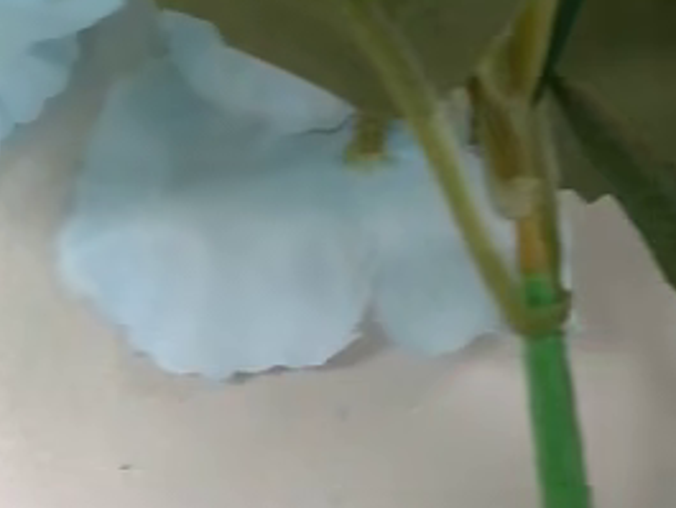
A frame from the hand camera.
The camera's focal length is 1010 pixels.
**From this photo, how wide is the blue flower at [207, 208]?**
0.034 m

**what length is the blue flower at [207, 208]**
0.052 m

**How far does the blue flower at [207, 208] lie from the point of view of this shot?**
0.119 m

